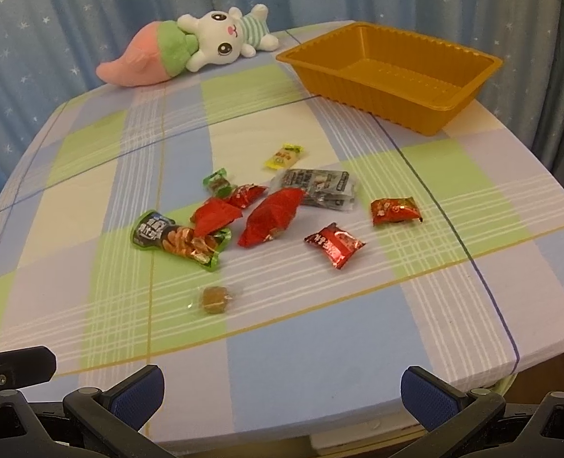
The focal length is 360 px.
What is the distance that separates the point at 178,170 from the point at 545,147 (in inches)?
55.96

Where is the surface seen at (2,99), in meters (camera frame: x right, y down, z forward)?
(-0.803, -0.415, 0.784)

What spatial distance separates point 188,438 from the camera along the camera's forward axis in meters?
0.23

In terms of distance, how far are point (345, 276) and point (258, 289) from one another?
0.245ft

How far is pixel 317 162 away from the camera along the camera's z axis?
1.364ft

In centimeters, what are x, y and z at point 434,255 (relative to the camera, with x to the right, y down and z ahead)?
(13.3, 2.1, 30.0)

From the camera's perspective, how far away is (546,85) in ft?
3.31

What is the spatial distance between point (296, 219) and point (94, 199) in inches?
11.48

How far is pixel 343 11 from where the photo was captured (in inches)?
32.55

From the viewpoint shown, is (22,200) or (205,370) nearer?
(205,370)

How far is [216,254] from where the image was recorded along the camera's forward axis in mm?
340

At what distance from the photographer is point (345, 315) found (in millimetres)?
278

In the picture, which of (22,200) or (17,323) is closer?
(17,323)

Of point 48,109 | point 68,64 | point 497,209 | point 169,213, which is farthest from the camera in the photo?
point 48,109

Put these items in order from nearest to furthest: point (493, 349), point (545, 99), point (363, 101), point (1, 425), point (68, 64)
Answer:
point (1, 425) < point (493, 349) < point (363, 101) < point (68, 64) < point (545, 99)

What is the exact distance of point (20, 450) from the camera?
47 mm

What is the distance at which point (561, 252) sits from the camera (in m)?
0.27

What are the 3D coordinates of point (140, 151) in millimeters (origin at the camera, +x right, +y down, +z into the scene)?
(-212, -123, 517)

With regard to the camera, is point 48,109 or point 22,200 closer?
point 22,200

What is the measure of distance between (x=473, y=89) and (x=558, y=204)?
0.17 metres

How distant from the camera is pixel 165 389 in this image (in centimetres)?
25.8

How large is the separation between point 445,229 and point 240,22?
594mm

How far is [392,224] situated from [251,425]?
0.712 ft
